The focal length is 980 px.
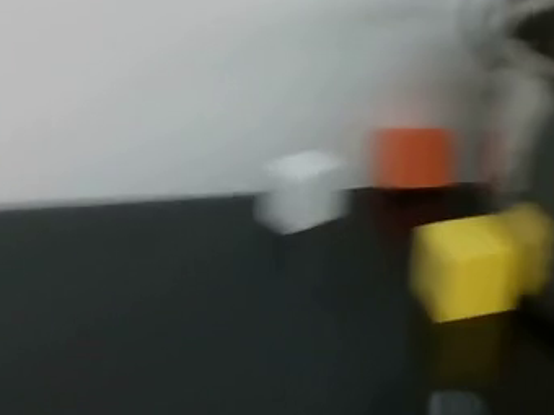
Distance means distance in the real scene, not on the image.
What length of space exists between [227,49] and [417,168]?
144 millimetres

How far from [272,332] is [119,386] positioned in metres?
0.080

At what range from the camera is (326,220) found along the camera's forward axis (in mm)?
592

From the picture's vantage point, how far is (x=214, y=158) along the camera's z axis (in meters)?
0.604

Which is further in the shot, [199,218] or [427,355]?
[199,218]

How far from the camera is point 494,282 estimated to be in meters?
0.492

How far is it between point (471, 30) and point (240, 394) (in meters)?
0.277

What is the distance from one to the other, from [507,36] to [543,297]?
13.1cm

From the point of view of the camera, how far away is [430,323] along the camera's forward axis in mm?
491

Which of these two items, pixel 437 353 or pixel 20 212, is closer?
pixel 437 353

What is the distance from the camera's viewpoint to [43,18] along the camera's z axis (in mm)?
546

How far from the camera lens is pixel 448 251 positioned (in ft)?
1.595

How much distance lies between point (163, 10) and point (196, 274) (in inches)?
5.82

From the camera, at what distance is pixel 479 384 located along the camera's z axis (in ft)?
1.454

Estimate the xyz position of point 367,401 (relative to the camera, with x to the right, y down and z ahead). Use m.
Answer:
(0.040, 0.086, 0.432)

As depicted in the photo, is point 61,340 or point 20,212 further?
point 20,212

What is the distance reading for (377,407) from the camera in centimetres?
42.8

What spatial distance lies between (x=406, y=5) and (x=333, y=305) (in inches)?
7.42

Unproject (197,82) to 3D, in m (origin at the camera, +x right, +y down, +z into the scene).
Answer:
(-0.046, -0.073, 0.577)

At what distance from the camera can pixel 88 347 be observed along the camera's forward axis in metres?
0.470

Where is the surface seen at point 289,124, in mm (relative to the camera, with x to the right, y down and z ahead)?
(7, -51, 601)
